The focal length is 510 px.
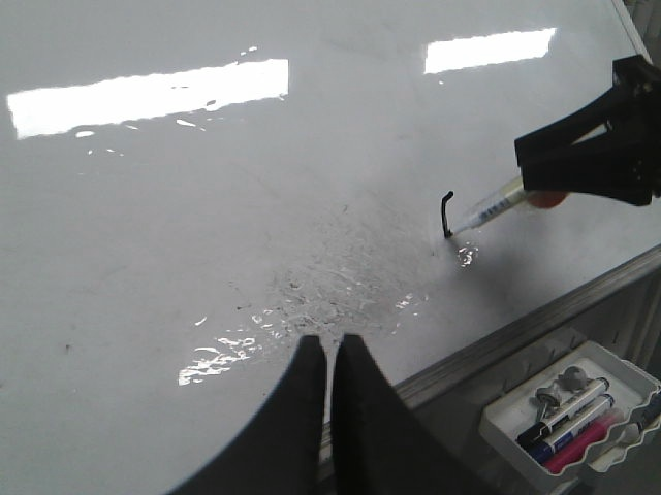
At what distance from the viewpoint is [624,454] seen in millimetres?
580

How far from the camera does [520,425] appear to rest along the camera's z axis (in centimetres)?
51.6

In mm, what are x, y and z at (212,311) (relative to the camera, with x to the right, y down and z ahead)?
(-68, 48, 291)

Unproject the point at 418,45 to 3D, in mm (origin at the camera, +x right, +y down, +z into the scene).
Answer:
(74, -152, 430)

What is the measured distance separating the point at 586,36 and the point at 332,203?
39.3 centimetres

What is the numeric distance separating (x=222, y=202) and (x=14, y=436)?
0.16m

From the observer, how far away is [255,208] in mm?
321

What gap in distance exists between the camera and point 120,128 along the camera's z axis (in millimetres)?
293

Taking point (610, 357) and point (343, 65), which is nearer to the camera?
point (343, 65)

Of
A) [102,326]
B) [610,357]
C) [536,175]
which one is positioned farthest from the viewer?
[610,357]

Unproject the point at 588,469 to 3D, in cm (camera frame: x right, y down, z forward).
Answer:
(27.7, 26.2, 55.4)

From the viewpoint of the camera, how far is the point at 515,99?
47.2 centimetres

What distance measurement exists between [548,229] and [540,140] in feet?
0.46

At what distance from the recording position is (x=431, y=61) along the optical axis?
43.3 cm

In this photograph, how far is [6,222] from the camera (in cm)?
25.4

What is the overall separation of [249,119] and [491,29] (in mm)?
275

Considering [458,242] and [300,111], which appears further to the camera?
[458,242]

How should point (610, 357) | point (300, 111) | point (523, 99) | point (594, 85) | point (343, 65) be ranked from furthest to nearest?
point (610, 357) > point (594, 85) > point (523, 99) > point (343, 65) > point (300, 111)

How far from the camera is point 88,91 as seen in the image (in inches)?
11.40

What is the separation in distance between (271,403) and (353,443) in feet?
0.05

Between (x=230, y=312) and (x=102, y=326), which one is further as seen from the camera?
(x=230, y=312)

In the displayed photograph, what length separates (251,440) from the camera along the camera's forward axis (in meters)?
0.07

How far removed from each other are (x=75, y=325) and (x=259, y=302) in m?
0.10
